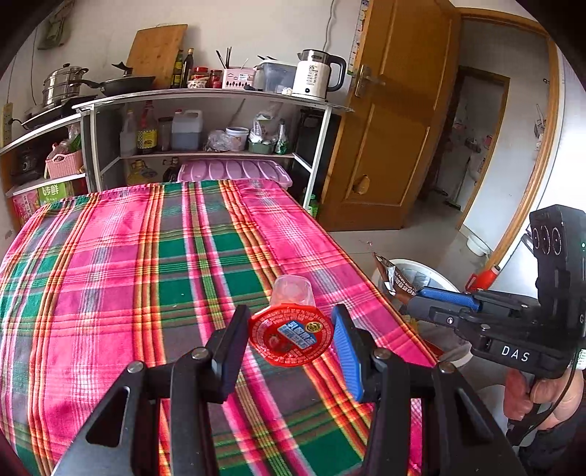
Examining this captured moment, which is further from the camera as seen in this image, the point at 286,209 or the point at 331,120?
the point at 331,120

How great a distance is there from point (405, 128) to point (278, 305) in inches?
54.07

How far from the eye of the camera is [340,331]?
0.10 meters

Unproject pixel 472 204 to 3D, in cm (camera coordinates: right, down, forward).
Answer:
(198.5, -51.8, 181.6)

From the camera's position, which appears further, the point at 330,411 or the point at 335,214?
the point at 335,214

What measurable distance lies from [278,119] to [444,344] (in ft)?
3.94

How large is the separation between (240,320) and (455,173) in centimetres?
375.9

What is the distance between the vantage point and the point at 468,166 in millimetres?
2543

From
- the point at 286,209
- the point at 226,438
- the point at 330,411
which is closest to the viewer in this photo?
the point at 226,438

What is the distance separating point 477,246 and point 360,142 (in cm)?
169.4

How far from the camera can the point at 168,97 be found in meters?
0.68

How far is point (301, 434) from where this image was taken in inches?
5.03

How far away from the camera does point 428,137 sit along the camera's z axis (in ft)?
3.69

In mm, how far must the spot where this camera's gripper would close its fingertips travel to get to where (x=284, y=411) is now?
88

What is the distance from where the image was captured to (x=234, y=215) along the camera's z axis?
339 mm

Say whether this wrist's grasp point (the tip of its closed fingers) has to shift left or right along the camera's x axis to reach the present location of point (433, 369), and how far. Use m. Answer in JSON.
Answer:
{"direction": "right", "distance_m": 0.057}

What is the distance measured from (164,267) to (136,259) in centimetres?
4.5

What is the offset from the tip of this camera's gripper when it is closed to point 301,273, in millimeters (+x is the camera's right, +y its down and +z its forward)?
(14, -9, 138)

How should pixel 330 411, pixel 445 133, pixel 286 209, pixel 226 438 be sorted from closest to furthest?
1. pixel 226 438
2. pixel 330 411
3. pixel 286 209
4. pixel 445 133

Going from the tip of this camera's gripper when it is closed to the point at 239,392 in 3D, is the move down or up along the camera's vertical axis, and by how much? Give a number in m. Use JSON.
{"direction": "down", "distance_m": 0.074}

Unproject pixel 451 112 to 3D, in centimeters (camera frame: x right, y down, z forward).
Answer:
(203.6, -175.0, 186.7)

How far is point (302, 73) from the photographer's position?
0.70 metres

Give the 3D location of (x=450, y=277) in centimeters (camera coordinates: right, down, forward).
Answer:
(110.5, 17.3, 126.0)

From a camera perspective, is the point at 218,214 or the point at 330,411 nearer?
the point at 330,411

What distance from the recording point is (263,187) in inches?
17.91

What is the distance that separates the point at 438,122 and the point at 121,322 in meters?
1.73

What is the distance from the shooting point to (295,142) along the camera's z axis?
1217mm
